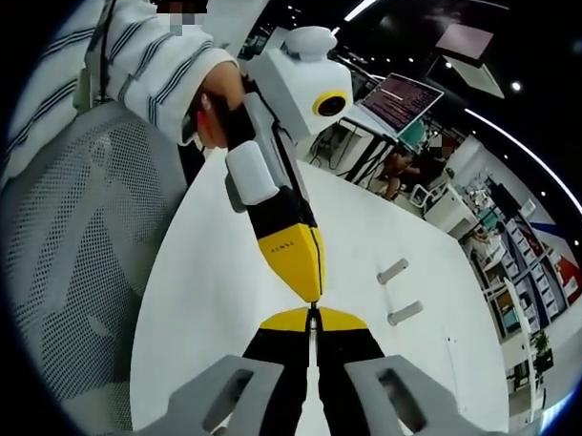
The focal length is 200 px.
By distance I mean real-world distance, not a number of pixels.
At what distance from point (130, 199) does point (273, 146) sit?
0.20 m

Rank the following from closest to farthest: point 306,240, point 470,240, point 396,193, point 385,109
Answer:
point 306,240 < point 385,109 < point 396,193 < point 470,240

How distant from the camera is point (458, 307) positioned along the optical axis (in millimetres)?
410

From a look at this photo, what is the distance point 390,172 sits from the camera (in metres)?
1.99

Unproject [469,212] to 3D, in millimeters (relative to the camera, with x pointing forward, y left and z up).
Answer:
(2474, -3059, 106)

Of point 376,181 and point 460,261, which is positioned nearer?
point 460,261

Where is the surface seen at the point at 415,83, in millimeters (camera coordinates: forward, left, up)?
(501, -434, 485)

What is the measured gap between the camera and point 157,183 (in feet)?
0.76

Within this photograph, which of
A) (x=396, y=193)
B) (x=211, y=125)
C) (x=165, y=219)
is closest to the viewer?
(x=211, y=125)

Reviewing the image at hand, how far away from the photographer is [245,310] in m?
0.21

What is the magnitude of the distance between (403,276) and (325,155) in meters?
2.19

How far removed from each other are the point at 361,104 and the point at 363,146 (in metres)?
1.30

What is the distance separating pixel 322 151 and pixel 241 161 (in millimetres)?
2487

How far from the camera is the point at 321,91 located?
0.379 feet

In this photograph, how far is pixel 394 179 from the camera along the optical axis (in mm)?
1902

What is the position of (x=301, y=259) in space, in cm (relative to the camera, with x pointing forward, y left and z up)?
(10.3, -0.5, -2.1)

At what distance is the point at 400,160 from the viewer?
73.82 inches

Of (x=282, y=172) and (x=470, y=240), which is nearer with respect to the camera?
(x=282, y=172)

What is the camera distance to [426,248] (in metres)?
0.54

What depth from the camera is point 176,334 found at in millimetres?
159

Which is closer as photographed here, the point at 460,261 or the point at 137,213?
the point at 137,213

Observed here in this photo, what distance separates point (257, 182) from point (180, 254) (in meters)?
0.18

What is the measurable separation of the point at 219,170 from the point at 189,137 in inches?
9.23
